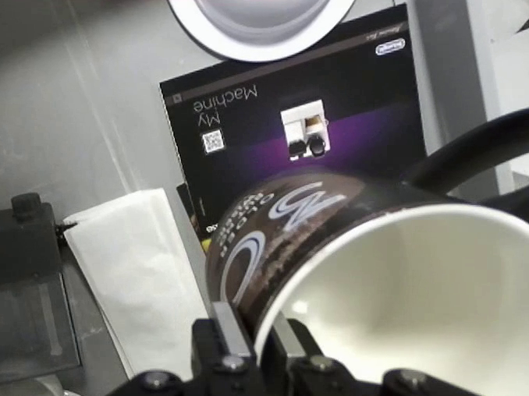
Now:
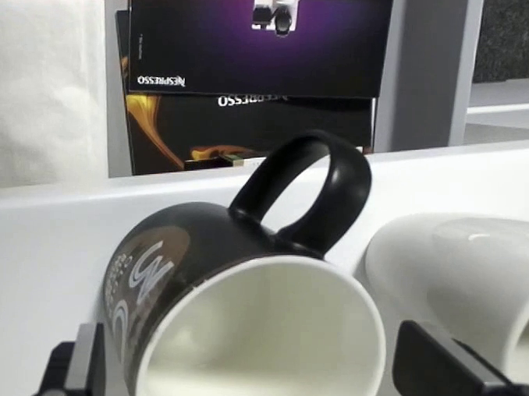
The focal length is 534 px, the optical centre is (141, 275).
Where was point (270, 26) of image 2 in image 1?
[307, 153]
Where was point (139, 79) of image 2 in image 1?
[208, 229]
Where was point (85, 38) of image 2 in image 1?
[157, 220]
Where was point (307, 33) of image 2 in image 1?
[342, 147]
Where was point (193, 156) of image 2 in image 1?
hidden
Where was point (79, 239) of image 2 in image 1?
out of view
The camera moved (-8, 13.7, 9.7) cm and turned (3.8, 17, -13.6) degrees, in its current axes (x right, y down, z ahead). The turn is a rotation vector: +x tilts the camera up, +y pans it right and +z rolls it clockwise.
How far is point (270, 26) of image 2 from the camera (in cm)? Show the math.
In image 1: (307, 153)
Lens distortion: small
Corrected for the turn = (307, 153) rotated by (-3.8, -17, 13.6) degrees = (162, 216)
Disparity in y = 216 − 26 = 190 px
Pixels from centre = 216 − 275 = -59 px
Depth = (focal length × move down − pixels from centre × move ahead) / disparity = (534 × 13.7 − (-59) × 9.7) / 190 = (7315.8 − (-572.3)) / 190 = 7888.1 / 190 = 41.5 cm
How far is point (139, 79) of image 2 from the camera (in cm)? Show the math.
In image 1: (208, 229)
Lens distortion: small
Corrected for the turn = (208, 229) rotated by (-3.8, -17, 13.6) degrees = (55, 262)
Disparity in y = 262 − 79 = 183 px
Pixels from centre = 262 − 275 = -13 px
Depth = (focal length × move down − pixels from centre × move ahead) / disparity = (534 × 13.7 − (-13) × 9.7) / 183 = (7315.8 − (-126.1)) / 183 = 7441.9 / 183 = 40.7 cm
